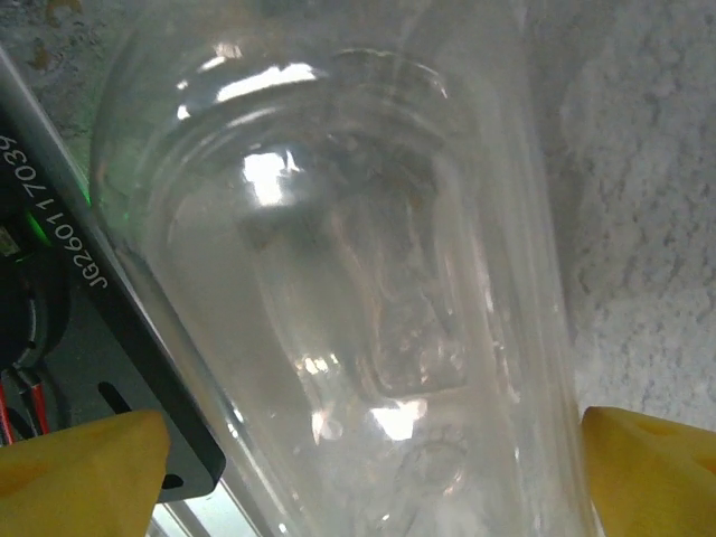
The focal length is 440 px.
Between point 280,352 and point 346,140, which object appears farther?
point 280,352

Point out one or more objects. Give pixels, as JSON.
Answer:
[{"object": "clear bottle", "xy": [369, 280]}]

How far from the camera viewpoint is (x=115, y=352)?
12.8cm

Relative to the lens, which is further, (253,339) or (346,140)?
(253,339)

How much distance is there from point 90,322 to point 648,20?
0.500 ft

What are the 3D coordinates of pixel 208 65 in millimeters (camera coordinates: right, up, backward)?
(-35, 46, -97)

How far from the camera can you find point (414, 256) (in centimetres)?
10.9

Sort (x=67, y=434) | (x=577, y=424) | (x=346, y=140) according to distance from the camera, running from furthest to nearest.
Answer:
(x=577, y=424) > (x=346, y=140) > (x=67, y=434)

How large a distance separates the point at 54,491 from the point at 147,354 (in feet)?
0.24

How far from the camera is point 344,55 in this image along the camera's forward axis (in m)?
0.09

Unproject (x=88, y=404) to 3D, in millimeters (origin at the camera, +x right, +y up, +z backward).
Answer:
(-87, -43, -138)

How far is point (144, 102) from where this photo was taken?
10.3 centimetres

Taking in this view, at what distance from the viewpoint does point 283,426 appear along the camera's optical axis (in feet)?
0.46

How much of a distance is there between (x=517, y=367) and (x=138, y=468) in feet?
0.30

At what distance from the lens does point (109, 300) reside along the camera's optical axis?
0.411ft

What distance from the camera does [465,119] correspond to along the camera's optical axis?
0.09 m

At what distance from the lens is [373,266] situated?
0.367 ft

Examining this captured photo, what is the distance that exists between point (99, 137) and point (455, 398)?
0.12m
